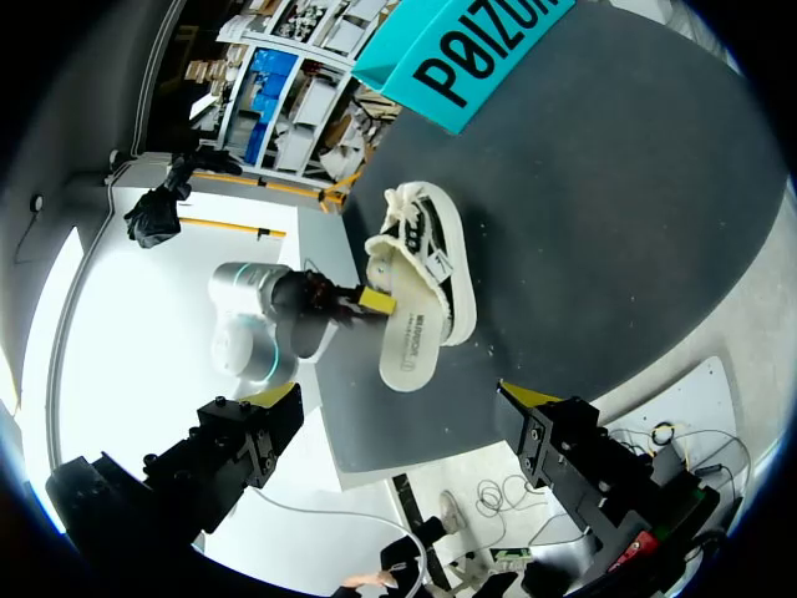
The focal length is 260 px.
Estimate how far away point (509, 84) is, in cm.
28.2
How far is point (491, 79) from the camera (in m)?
0.288
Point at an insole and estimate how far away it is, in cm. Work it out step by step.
Location: (411, 343)
Edges: (388, 321), (442, 320)
Span in the image = sqrt((442 - 388)^2 + (321 - 320)^2) = 54 px
Real span ≈ 6.2 cm
Depth = focal length * real span / span in the image = 260 * 6.2 / 54 = 29.9 cm
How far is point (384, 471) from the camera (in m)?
1.226
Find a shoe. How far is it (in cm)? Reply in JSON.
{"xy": [446, 517], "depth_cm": 112.0}
